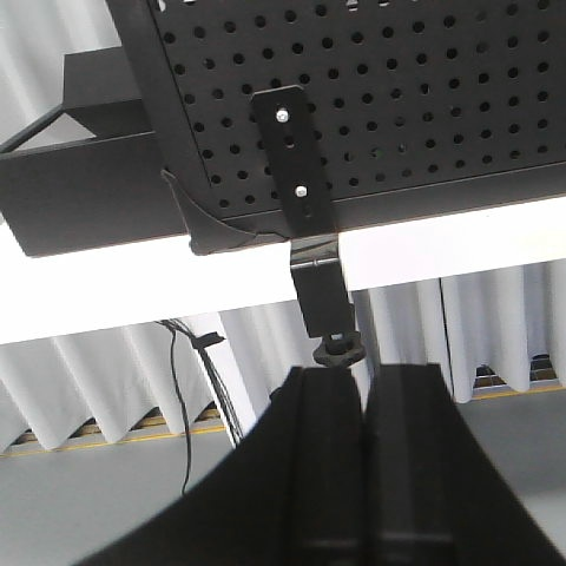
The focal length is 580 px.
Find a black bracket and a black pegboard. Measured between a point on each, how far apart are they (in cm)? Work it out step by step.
Black bracket: at (281, 109), depth: about 32.1 cm
Black pegboard: at (428, 91), depth: about 32.0 cm
Gap in the image plane: about 8.2 cm
Depth gap = 32.1 - 32.0 = 0.1 cm
Distance = sqrt(gap in the image plane^2 + depth gap^2) = sqrt(8.2^2 + 0.1^2) = 8.2 cm
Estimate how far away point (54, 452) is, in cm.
145.9
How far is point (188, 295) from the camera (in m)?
0.361
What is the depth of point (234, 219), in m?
0.361
